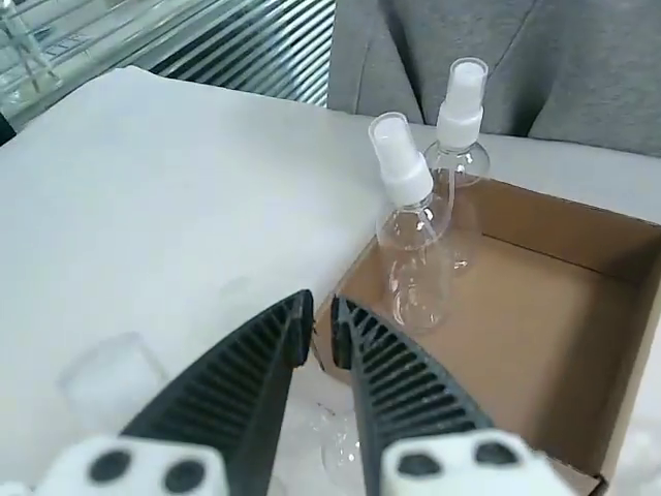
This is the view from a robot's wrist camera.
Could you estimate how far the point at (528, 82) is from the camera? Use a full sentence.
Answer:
The point at (528, 82) lies at roughly 379 mm from the camera.
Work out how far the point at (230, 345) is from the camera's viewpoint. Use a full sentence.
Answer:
Along the camera's viewing axis, the point at (230, 345) is 108 mm out.
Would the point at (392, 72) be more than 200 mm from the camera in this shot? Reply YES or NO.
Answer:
YES
